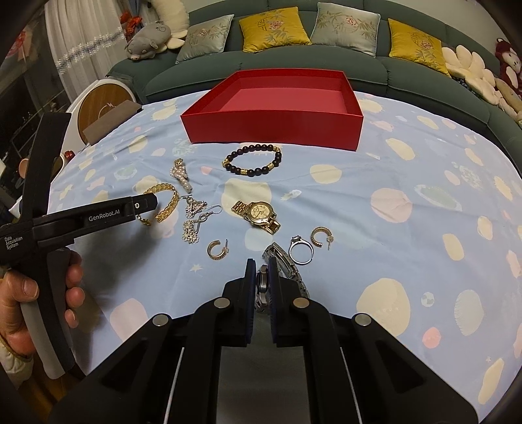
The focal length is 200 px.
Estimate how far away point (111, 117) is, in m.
0.467
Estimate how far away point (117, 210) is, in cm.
12.0
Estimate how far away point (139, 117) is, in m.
0.444
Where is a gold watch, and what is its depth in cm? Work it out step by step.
Position in the image: (260, 214)
Opposite edges: (252, 224), (264, 201)
Apparent size = √((264 − 252)² + (224 − 201)²) = 26 px
Actual size ≈ 2.3 cm
Depth = focal length × actual size / apparent size = 200 × 2.3 / 26 = 17.7 cm
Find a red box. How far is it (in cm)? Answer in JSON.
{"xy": [312, 95], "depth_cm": 34.6}
